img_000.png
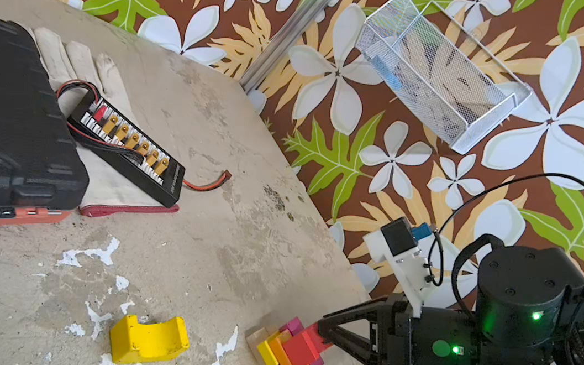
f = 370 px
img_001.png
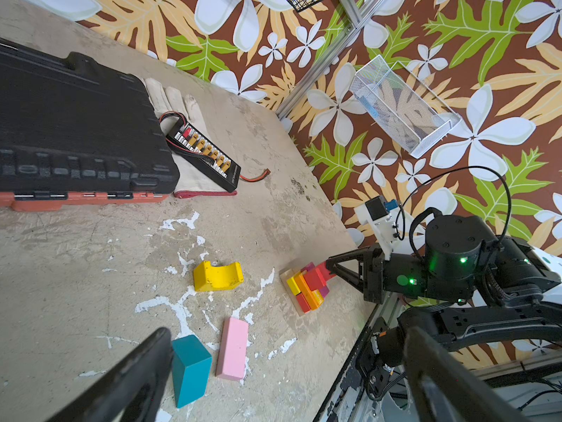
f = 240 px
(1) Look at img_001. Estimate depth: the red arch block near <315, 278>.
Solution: ~397 mm.
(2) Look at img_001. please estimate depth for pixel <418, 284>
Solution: ~336 mm.
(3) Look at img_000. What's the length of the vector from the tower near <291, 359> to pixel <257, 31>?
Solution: ~724 mm.
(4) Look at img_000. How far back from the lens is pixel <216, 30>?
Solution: ~825 mm.
